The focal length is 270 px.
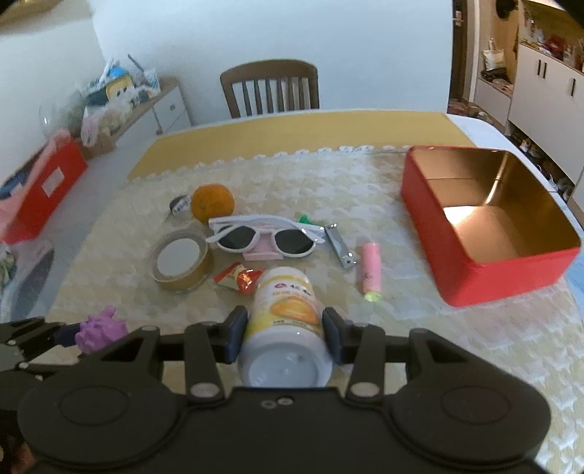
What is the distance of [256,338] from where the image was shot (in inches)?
4.11

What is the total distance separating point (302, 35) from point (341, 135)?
0.81m

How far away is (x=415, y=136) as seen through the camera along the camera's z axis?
0.41 metres

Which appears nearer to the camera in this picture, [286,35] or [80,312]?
[80,312]

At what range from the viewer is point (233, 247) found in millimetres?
279

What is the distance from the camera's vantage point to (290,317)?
115 millimetres

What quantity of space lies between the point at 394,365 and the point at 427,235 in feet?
0.44

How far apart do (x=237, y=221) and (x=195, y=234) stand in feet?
0.18

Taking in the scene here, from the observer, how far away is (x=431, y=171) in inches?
12.12

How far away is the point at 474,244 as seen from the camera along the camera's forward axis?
0.851ft

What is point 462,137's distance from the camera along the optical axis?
406mm

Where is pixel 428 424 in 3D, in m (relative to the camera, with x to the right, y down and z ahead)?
(0.029, 0.036, 0.041)

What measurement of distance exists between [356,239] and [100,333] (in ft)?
0.85

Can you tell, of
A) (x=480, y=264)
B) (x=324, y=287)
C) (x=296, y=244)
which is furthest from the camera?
(x=296, y=244)

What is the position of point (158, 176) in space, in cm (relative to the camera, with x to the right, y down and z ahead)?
(-23.4, -13.3, 44.7)

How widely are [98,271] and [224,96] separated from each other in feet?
3.50

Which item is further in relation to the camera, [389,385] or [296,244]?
[296,244]

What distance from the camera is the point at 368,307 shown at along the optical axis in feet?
0.77

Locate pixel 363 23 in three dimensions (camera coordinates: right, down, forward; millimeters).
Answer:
(323, -943, 802)

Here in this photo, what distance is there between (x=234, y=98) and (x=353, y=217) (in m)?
1.05

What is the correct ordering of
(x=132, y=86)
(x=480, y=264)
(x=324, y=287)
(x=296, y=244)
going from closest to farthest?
(x=480, y=264)
(x=324, y=287)
(x=296, y=244)
(x=132, y=86)

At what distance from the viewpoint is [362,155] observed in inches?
15.30

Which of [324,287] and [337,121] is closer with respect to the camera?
[324,287]
